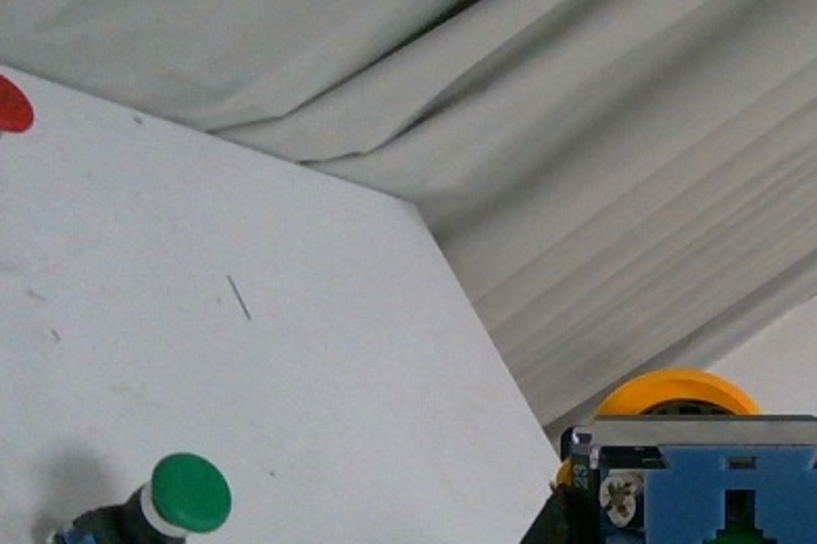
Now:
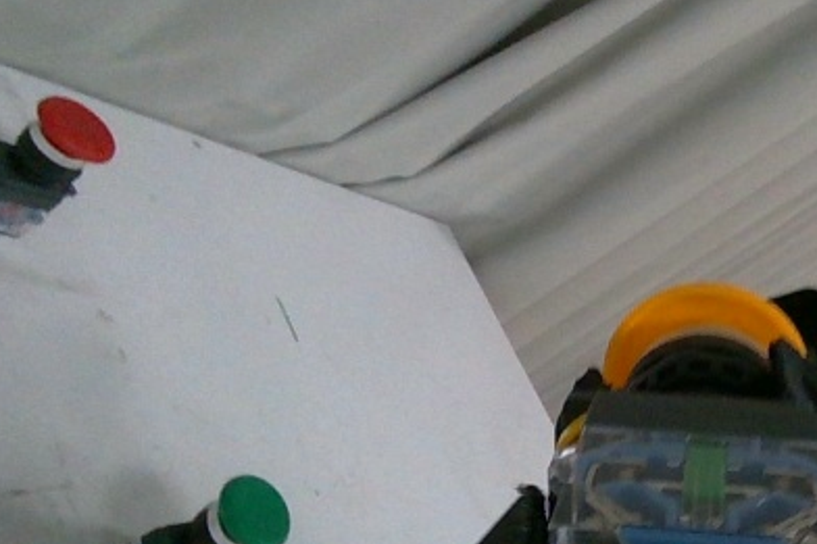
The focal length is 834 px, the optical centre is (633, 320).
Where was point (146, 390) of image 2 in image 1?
[82, 371]
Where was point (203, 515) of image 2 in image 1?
[136, 496]
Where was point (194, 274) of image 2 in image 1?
[136, 252]
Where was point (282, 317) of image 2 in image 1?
[233, 296]
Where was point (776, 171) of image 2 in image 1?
[748, 140]
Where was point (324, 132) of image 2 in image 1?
[273, 105]
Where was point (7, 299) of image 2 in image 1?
out of view
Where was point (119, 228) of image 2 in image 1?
[51, 205]
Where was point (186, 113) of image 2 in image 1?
[123, 86]
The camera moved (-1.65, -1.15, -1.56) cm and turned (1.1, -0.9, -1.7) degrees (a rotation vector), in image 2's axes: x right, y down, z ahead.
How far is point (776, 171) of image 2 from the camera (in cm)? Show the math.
Match in image 1: (748, 140)
Lens distortion: small
With the camera's turn undone = (748, 140) rotated by (-1.1, 0.9, 1.7) degrees = (766, 160)
Shift in y = 160 - 171 = -11 px
Pixels from centre = 160 - 320 = -160 px
Depth = (focal length * move down - pixels from centre * move ahead) / shift = (834 * (-1.15) - (-160) * (-1.56)) / (-11) = (-959.1 - 249.6) / (-11) = -1208.7 / (-11) = 109.9 cm
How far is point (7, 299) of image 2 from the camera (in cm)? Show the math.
Match in image 1: out of view, so can't triangulate
Depth by eye: about 40.2 cm
